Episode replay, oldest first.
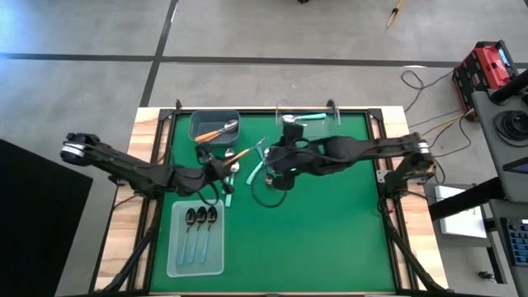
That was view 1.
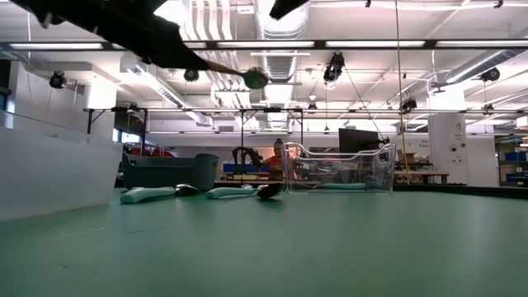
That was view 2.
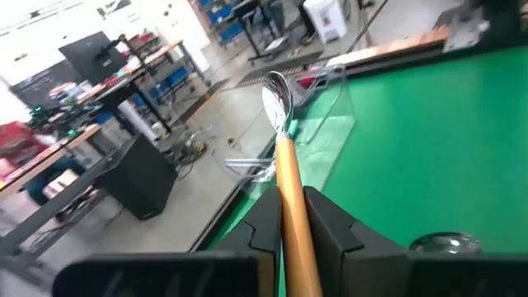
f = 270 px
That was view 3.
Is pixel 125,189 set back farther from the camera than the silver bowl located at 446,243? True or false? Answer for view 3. true
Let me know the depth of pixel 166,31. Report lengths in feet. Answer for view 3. 16.6 ft
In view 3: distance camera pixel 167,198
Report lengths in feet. 8.2 ft
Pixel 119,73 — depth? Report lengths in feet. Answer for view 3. 10.4 ft
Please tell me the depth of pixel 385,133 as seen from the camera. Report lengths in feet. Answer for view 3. 1.4 ft
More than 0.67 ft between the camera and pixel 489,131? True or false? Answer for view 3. true
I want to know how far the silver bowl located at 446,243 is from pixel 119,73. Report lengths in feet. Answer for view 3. 11.9 ft
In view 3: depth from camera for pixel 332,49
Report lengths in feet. 11.0 ft
